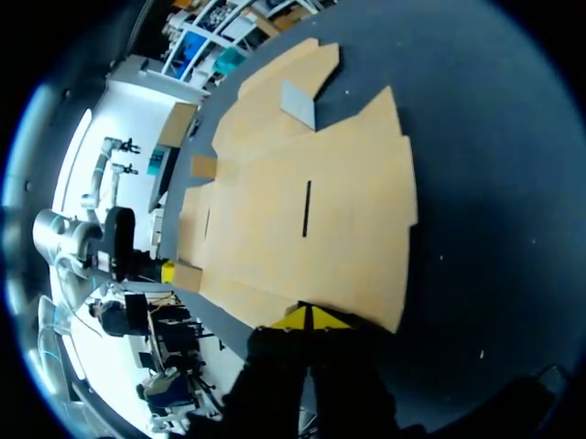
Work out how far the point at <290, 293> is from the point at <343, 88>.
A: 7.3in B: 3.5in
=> A
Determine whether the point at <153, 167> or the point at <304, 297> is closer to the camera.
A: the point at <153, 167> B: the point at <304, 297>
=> B
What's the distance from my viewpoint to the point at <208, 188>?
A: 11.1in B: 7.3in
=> A
